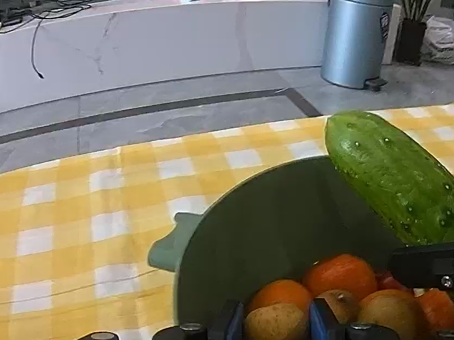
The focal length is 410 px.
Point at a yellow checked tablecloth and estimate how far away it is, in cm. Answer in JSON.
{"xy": [5, 230], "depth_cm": 27.4}
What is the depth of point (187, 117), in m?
1.28
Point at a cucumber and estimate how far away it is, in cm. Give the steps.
Location: (399, 175)
Endpoints: (376, 212), (435, 158)
Size in pixels = √((435 - 376)² + (212 - 158)²) = 80 px
True size ≈ 3.4 cm
Distance = focal length × true size / size in pixels = 410 × 3.4 / 80 = 17.4 cm
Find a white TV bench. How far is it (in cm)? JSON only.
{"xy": [115, 39], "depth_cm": 129.1}
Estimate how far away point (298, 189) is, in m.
0.23
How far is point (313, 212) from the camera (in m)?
0.24
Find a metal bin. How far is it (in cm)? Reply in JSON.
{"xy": [355, 33], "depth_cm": 143.1}
